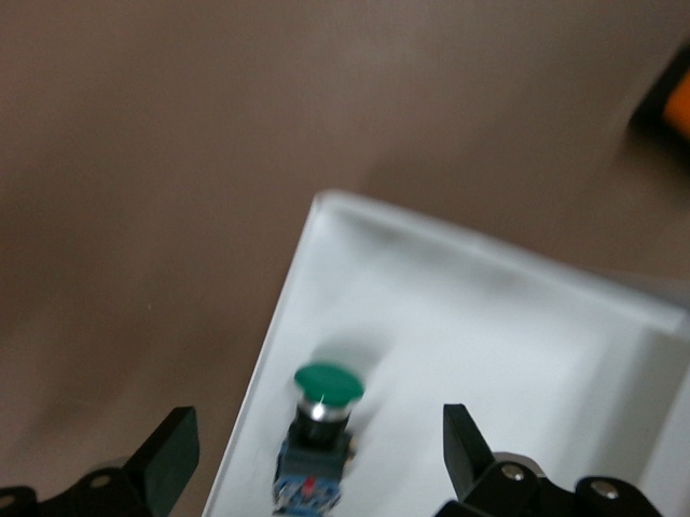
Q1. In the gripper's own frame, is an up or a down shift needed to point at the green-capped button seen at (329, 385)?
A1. In the end effector's frame, pointing straight at the green-capped button seen at (329, 385) requires the gripper to move down.

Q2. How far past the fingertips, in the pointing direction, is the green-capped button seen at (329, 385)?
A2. Moving straight along its axis, the tool tip reaches the level of the green-capped button seen at (329, 385) after 11.5 cm.

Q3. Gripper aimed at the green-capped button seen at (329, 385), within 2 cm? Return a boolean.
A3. false

